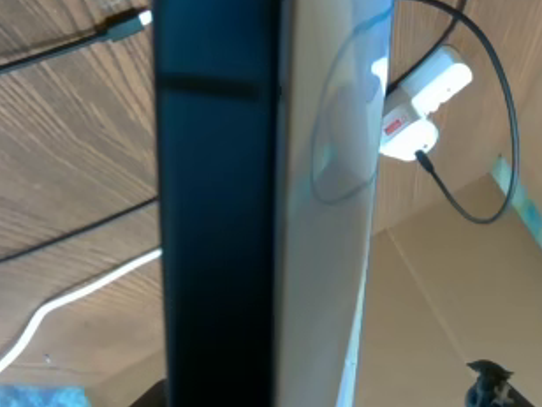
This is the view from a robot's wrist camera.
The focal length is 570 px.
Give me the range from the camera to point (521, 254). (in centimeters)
95.6 cm
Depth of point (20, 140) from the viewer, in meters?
0.379 m
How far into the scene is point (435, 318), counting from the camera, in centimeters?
95.0 cm
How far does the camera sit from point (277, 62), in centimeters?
4.5 cm
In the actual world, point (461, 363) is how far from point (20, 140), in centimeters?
78.1 cm
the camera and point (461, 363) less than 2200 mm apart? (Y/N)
Y
